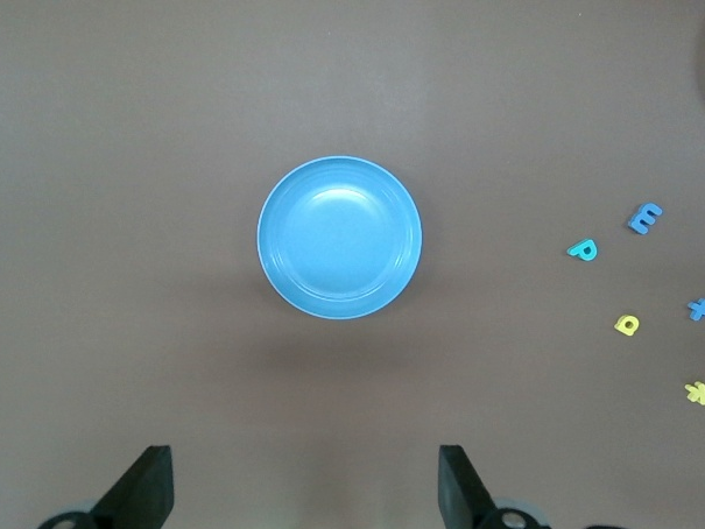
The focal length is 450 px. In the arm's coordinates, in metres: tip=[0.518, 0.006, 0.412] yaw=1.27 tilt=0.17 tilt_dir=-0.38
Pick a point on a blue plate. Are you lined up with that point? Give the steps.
Blue plate: pixel (339, 238)
Spot straight below the gripper: (331, 249)
Gap right in the image ≈ 0.011 m
Gap up in the image ≈ 0.013 m
Image right, in the arm's axes = (cos(yaw), sin(yaw)) = (cos(1.27), sin(1.27)) = (0.296, 0.955)
Image up, in the arm's axes = (-sin(yaw), cos(yaw)) = (-0.955, 0.296)
Move = gap right × image right + gap up × image up = 0.011 × (0.296, 0.955) + 0.013 × (-0.955, 0.296) = (-0.009, 0.014) m
New position = tip + move = (0.518, 0.006) + (-0.009, 0.014) = (0.509, 0.020) m
Distance to move = √((-0.009)² + 0.014²) = 0.017 m
Lined up (within 0.02 m)? 0.017 < 0.02, so yes
